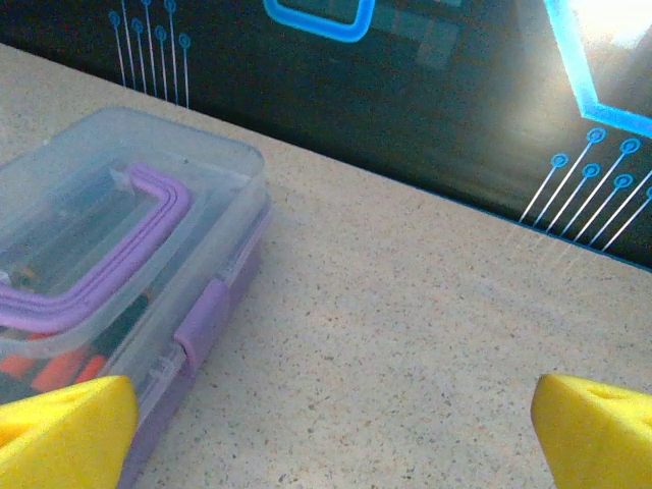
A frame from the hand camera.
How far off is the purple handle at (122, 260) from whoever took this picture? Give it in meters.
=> approx. 0.228 m
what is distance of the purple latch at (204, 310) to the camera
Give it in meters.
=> approx. 0.255 m
